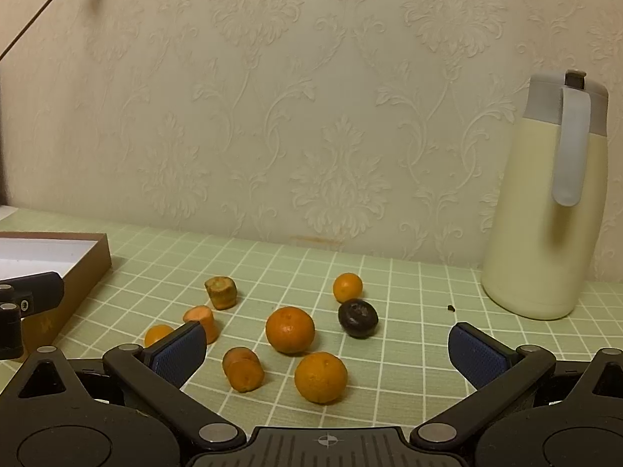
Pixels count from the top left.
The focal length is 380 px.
To keep the cream jug in view, which half of the photo should you cover, the right or left?
Answer:
left
Suppose the dark fruit at [357, 314] was accidentally set down in the cream jug's spot. To return it, should it go left or right in this view?
Answer:
left
